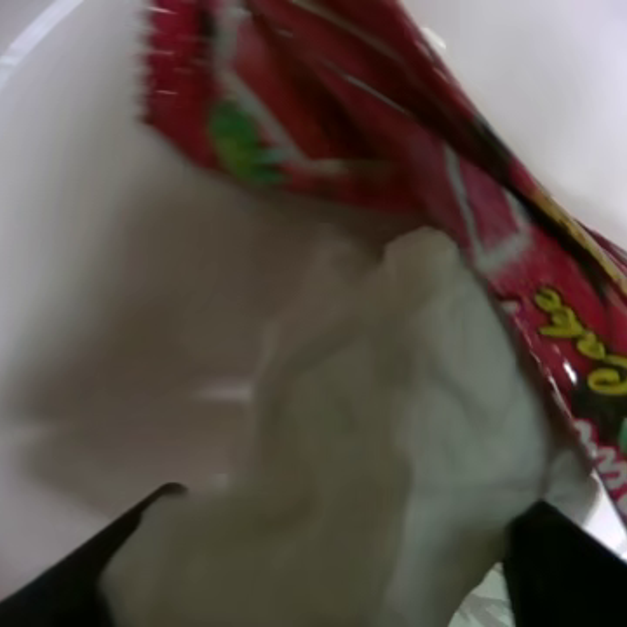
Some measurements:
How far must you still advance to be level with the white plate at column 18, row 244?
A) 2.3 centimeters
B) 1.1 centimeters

A

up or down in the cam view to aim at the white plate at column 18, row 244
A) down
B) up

B

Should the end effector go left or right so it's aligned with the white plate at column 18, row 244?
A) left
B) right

A

